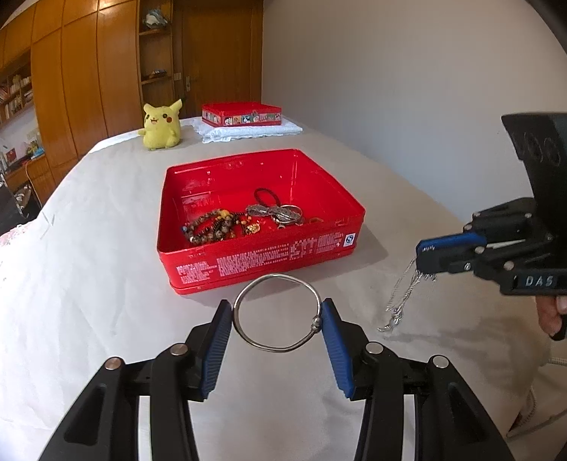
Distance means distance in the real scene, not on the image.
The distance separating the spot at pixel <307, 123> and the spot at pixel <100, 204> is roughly 69.9 in.
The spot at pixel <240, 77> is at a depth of 89.9 in.
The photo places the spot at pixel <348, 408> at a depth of 6.1 in.
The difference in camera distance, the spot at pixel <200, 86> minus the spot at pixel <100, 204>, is 69.6 in.
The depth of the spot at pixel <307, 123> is 71.9 in.
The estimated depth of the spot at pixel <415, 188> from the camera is 20.3 in.
